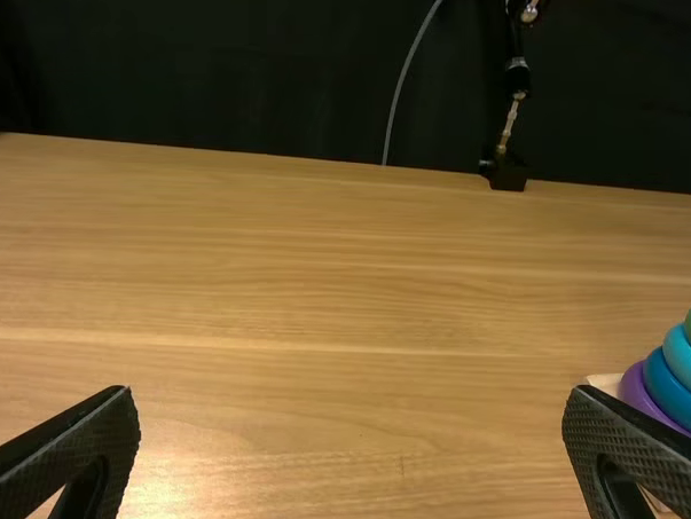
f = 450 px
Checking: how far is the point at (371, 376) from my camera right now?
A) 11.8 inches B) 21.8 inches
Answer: A
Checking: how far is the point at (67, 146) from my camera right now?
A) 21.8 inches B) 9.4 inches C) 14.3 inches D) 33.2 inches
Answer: A
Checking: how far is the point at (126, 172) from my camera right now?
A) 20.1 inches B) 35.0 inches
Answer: A
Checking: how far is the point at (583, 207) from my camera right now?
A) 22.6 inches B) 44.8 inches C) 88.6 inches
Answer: A
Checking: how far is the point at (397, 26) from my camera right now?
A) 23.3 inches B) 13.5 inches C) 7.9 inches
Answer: A
